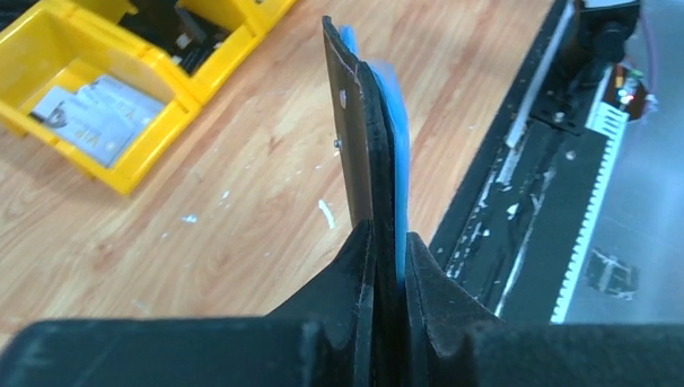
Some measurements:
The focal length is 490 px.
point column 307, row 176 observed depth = 21.0 in
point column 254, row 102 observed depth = 22.3 in
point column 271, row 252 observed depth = 19.7 in
